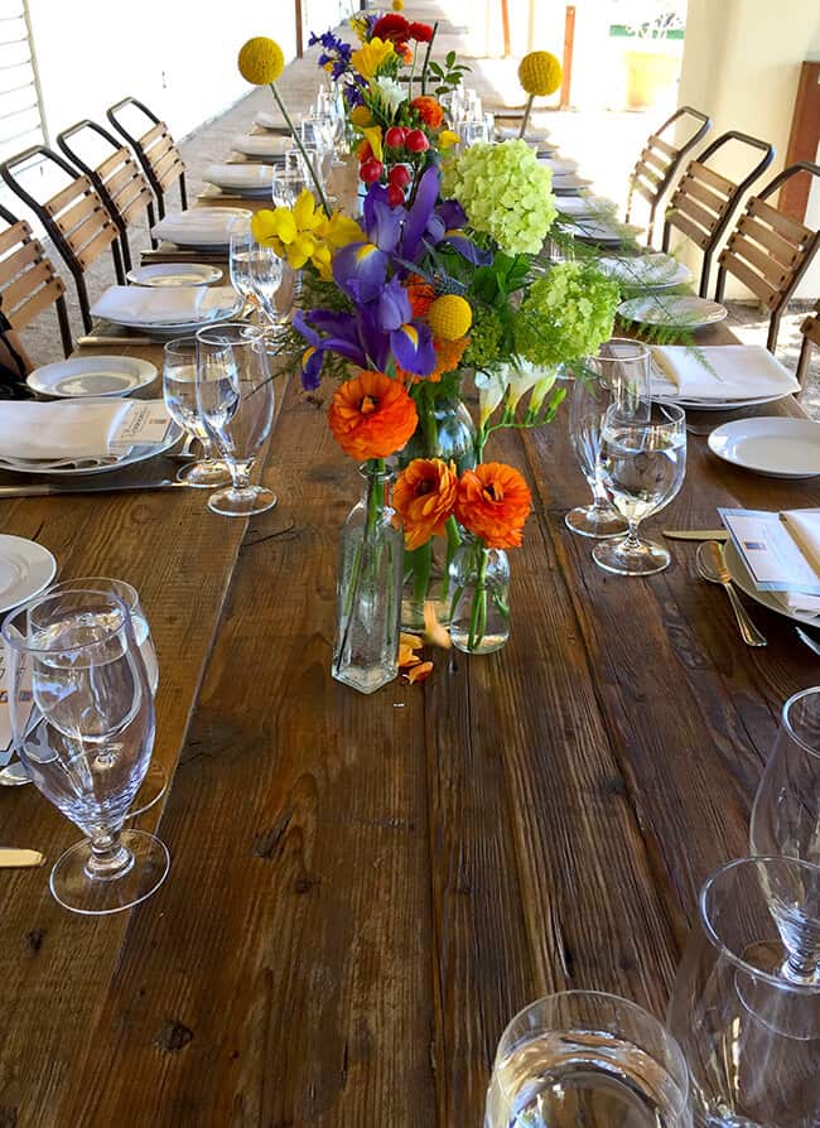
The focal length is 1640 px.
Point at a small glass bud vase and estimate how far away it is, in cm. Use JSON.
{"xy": [370, 587], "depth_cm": 142.3}
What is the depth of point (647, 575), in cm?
159.3
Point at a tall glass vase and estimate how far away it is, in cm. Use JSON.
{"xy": [435, 554], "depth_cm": 148.8}
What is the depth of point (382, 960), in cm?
119.6
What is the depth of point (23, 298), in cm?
260.9
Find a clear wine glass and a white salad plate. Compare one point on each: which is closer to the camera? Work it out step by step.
Clear wine glass: pixel (587, 423), depth ≈ 162.6 cm
White salad plate: pixel (92, 377), depth ≈ 203.5 cm
Compare the depths: 162.6 < 203.5
Answer: clear wine glass
